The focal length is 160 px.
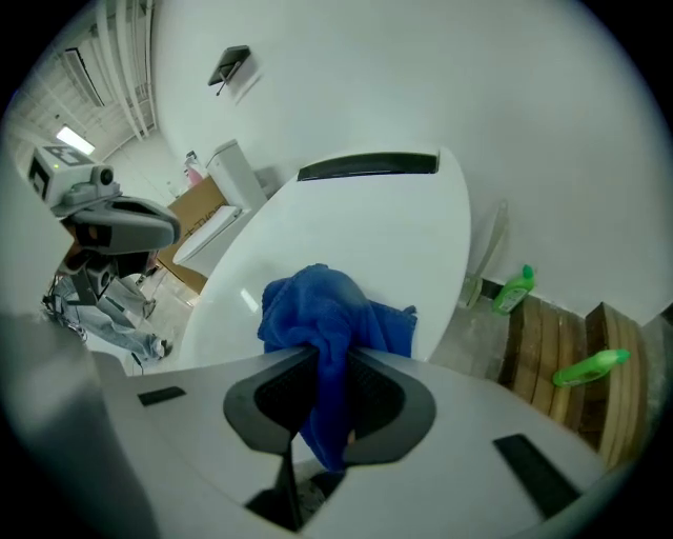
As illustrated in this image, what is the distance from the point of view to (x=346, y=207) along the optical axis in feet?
0.710

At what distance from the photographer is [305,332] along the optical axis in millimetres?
103

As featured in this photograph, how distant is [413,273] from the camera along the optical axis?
13.3 centimetres

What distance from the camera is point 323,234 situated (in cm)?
20.4

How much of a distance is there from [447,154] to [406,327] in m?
0.305

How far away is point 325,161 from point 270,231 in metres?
0.194

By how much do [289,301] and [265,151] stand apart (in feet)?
3.062

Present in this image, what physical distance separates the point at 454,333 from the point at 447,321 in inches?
22.17

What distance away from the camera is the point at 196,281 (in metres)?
0.894

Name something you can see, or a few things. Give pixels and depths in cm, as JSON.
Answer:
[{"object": "toilet lid", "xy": [358, 233], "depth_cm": 18.3}, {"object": "blue cloth", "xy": [327, 337], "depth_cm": 9.9}]

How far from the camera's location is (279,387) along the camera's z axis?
6.4cm

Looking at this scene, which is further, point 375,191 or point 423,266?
point 375,191

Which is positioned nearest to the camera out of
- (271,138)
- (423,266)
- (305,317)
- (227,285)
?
(305,317)

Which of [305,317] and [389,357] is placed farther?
[305,317]

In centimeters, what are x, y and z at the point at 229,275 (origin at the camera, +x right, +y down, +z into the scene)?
(-18.1, 0.8, 23.8)

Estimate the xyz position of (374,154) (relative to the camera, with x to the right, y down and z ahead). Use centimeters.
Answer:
(6.7, -20.8, 24.3)

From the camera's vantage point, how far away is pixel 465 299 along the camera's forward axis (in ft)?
1.674

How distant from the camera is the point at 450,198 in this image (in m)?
0.160
